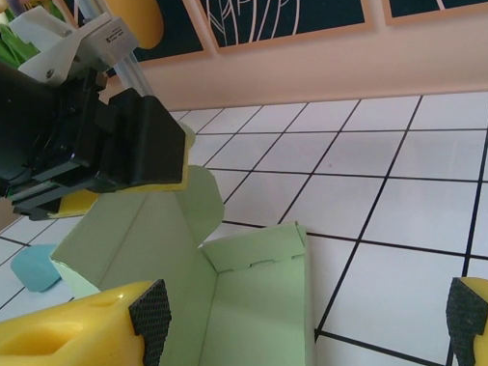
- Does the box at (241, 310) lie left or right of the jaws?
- Going by the photo, left.
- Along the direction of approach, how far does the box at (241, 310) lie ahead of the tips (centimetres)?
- 18.1 cm or so.
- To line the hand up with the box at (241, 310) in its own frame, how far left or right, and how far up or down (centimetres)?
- It's 5.5 cm to the left and 20.6 cm down in the gripper's frame.
